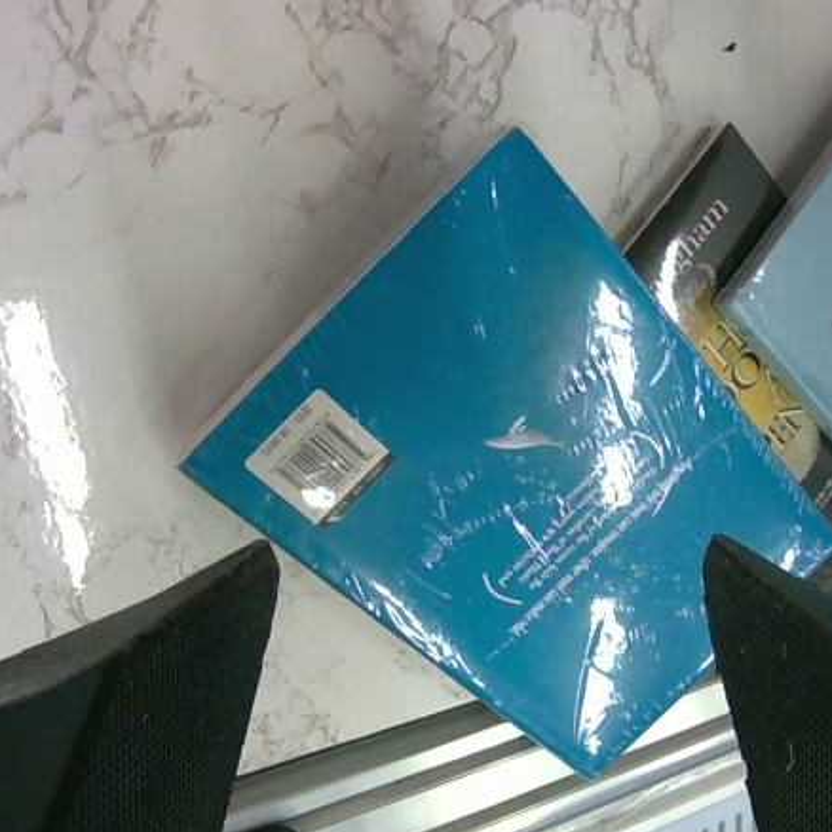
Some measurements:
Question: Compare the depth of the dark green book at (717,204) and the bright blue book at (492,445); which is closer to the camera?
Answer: The bright blue book, it seems.

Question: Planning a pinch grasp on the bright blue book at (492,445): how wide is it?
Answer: Somewhere near 14.7 cm.

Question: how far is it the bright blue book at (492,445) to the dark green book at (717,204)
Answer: Around 13.9 cm, point to point.

